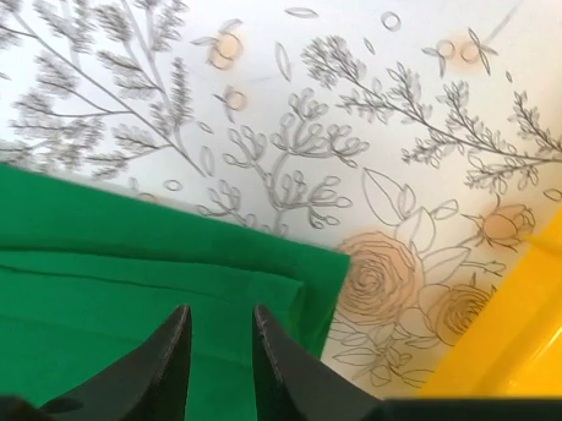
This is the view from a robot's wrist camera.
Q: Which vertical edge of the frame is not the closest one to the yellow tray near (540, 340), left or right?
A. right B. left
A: B
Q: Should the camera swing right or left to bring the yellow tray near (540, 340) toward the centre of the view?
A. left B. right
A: B
